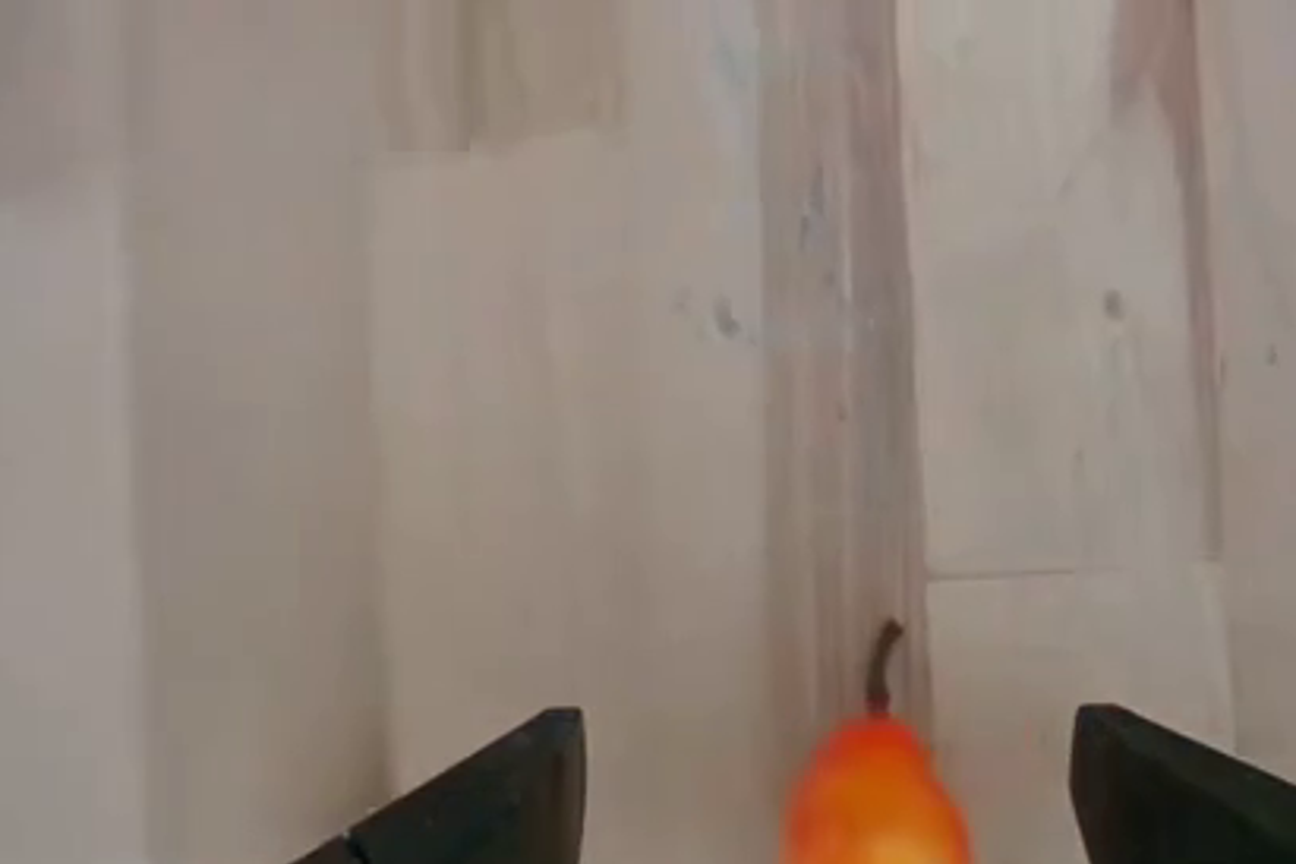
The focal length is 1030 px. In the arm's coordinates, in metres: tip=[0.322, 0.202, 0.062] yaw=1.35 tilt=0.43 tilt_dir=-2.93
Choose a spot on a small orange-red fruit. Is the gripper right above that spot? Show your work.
Small orange-red fruit: pixel (871, 834)
Spot straight below the gripper: (858, 700)
Error right in the image ≈ 0.003 m
Error up in the image ≈ -0.017 m
Image right, in the arm's axes = (cos(yaw), sin(yaw)) = (cos(1.35), sin(1.35)) = (0.219, 0.976)
Image up, in the arm's axes = (-sin(yaw), cos(yaw)) = (-0.976, 0.219)
Move = error right × image right + error up × image up = 0.003 × (0.219, 0.976) + (-0.017) × (-0.976, 0.219) = (0.017, -0.001) m
Target = tip + move = (0.322, 0.202) + (0.017, -0.001) = (0.339, 0.201) m
Length of the move = √(0.017² + (-0.001)²) = 0.017 m
Lined up (within 0.02 m)? 0.017 < 0.02, so yes
